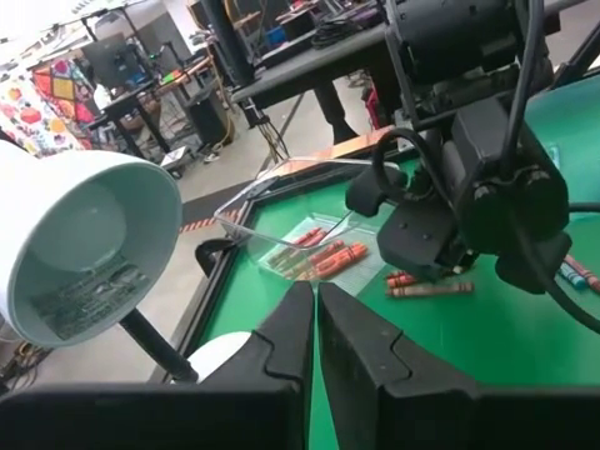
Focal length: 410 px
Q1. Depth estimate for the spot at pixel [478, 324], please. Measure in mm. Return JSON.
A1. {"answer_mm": 369}

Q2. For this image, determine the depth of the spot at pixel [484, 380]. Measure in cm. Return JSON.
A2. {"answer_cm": 32.5}

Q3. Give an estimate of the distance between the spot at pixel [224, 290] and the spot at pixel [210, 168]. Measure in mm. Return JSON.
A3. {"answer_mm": 3541}

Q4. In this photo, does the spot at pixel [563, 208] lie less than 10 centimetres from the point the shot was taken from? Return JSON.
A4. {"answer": false}

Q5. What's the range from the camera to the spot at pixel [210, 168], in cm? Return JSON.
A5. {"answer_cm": 398.0}

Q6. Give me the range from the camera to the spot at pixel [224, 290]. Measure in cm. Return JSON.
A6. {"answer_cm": 59.0}

